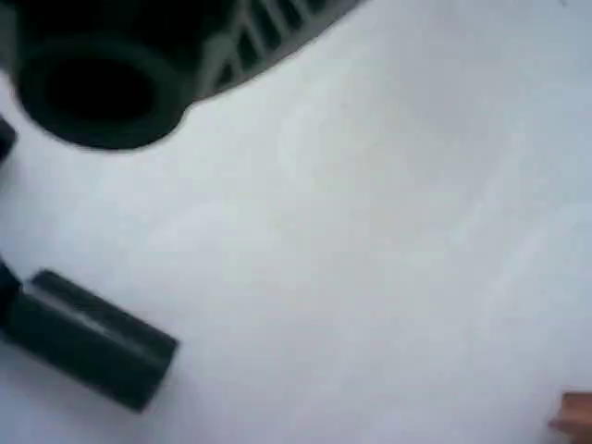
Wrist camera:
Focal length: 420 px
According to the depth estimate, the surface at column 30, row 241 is 0.229 m from the camera.
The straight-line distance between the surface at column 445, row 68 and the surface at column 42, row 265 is 0.247 m.
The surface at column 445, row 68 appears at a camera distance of 0.229 m.
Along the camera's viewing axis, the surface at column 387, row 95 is 0.230 m out.
